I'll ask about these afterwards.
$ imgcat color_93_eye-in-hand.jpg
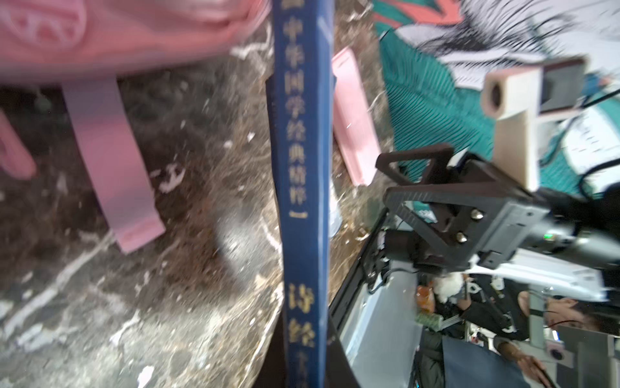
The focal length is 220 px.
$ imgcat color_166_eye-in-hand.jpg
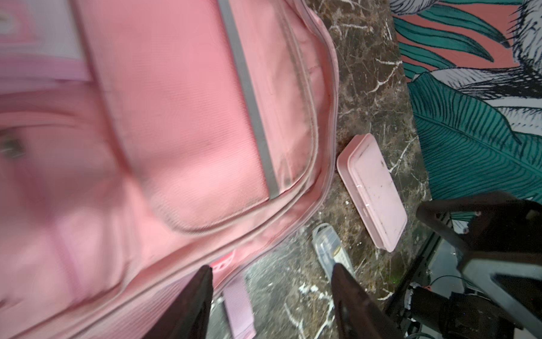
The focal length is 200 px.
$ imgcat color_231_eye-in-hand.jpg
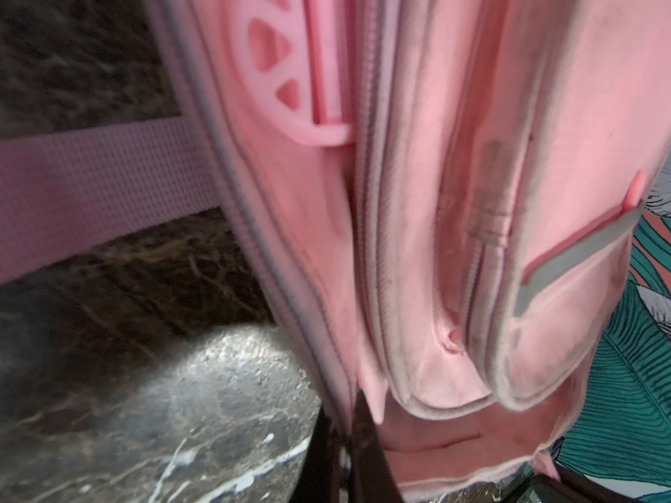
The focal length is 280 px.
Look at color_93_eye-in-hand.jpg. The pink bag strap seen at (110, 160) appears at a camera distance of 0.132 meters.
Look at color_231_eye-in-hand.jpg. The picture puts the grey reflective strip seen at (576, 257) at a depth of 0.103 meters.
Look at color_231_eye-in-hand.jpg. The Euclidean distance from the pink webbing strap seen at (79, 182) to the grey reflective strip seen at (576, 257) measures 0.156 meters.
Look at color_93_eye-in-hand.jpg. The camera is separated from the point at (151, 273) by 0.154 meters.
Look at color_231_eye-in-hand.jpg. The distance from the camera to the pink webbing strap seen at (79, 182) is 0.069 meters.
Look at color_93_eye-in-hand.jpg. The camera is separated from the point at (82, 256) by 0.127 meters.
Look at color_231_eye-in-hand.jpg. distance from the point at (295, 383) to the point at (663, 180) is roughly 0.850 meters
